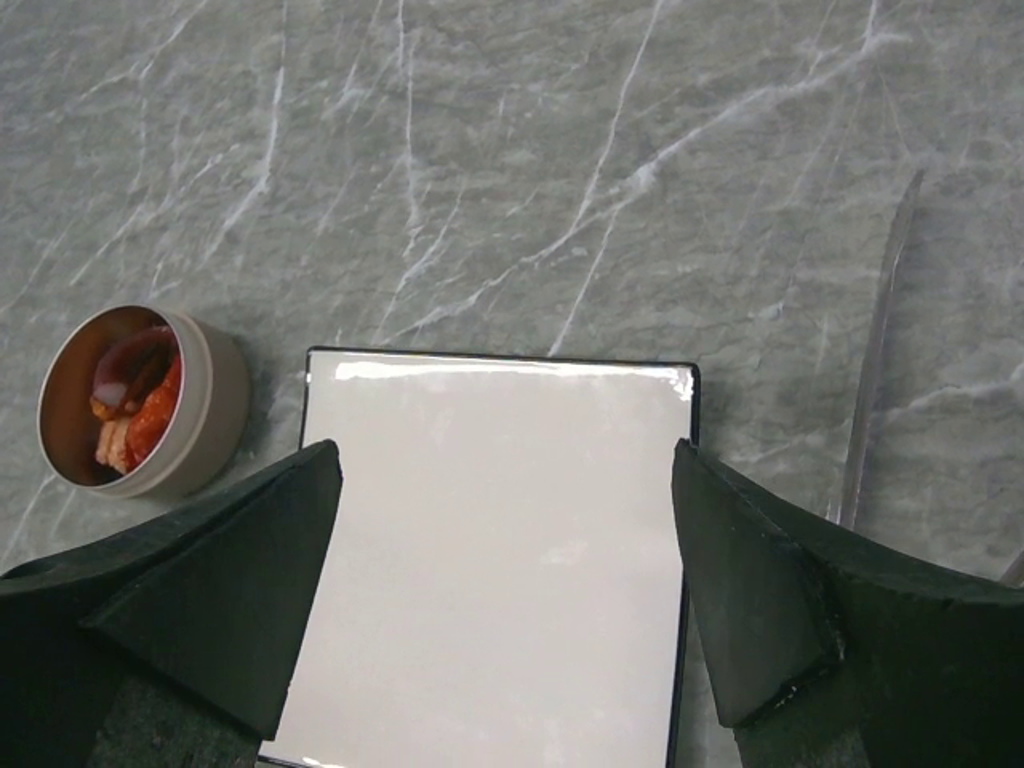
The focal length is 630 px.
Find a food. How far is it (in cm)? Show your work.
Position in the image: (136, 383)
Edge pixels: (93, 390), (175, 405)
Size in pixels = √((175 − 93)² + (405 − 390)²) = 83 px
Physical size ≈ 4.7 cm
Distance = focal length × physical size / size in pixels = 630 × 4.7 / 83 = 35.7 cm
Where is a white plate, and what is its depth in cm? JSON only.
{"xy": [492, 628], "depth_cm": 30.0}
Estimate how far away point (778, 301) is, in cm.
30.9
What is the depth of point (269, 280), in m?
0.410
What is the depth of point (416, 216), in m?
0.387
